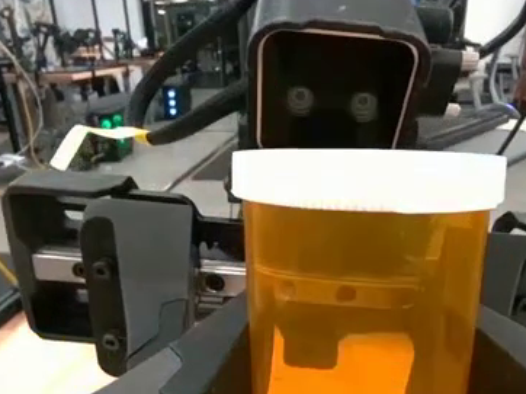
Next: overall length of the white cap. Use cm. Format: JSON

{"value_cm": 4.4}

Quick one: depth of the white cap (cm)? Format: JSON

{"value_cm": 6.7}

